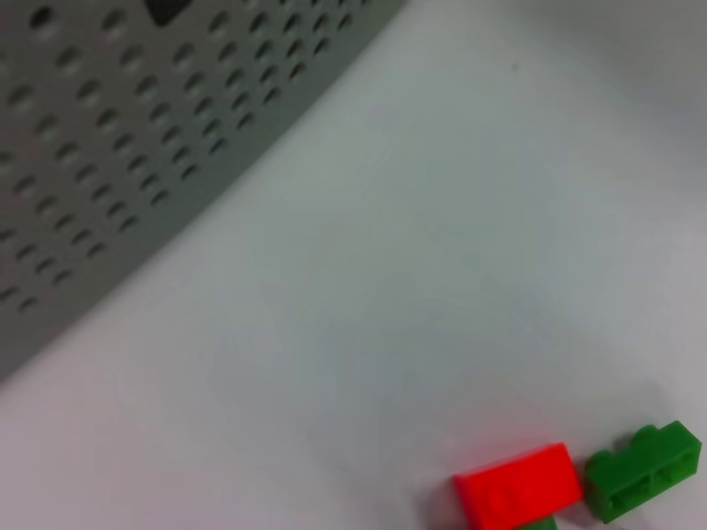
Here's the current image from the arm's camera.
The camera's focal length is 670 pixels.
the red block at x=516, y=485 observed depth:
178mm
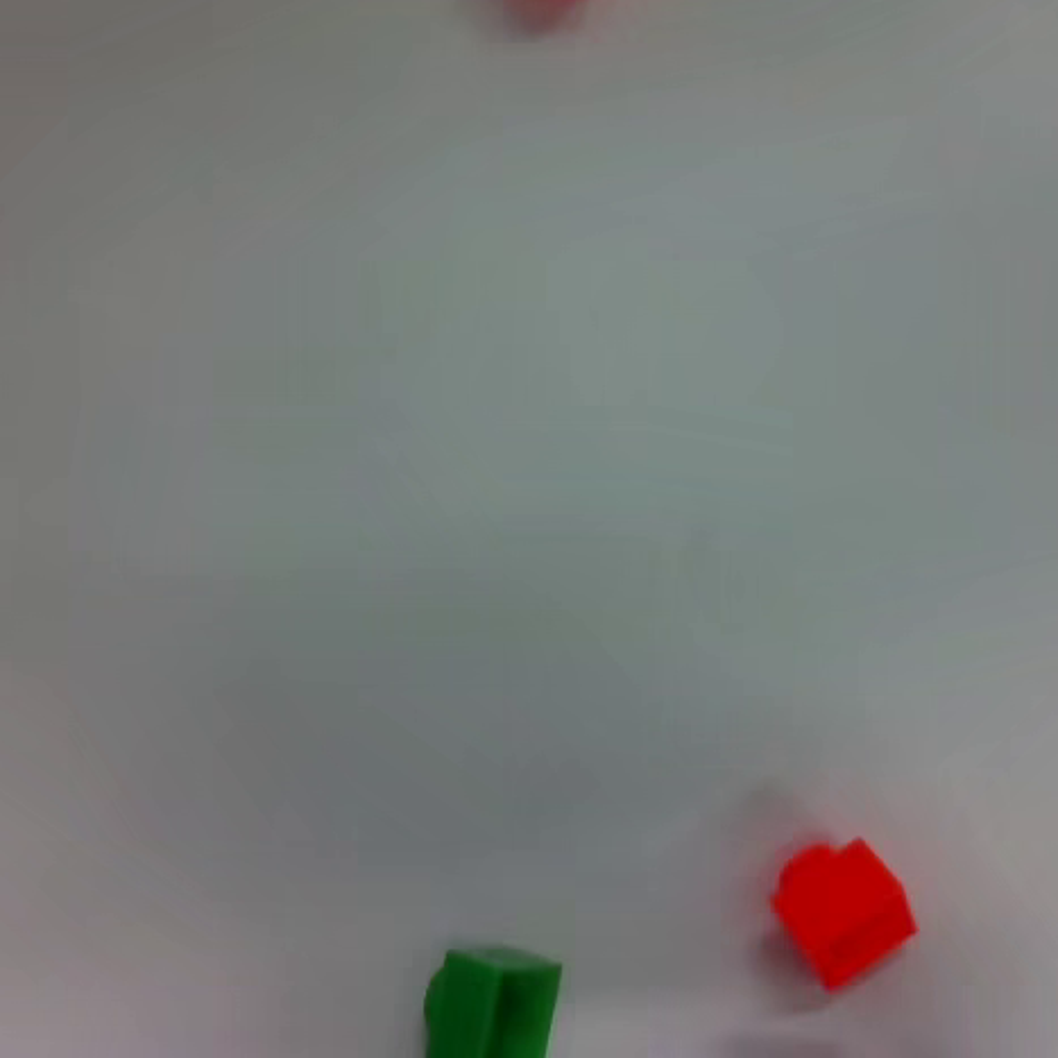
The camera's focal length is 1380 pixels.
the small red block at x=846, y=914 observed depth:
185mm
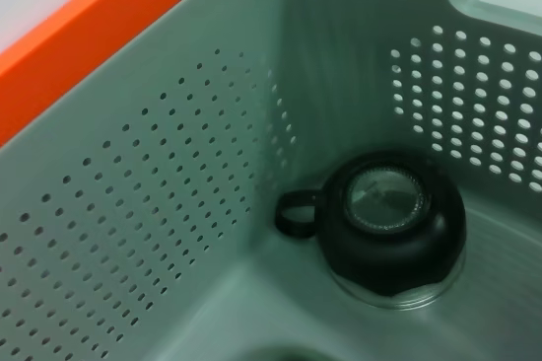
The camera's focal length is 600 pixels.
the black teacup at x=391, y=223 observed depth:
286mm
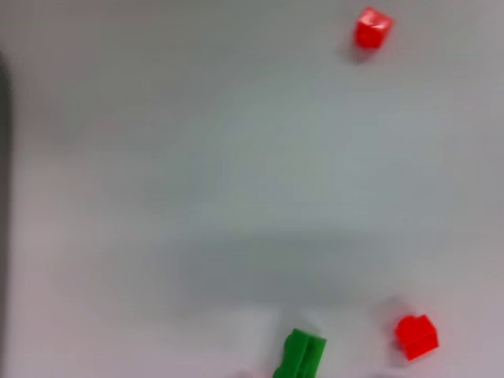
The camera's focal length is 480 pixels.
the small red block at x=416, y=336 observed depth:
211mm
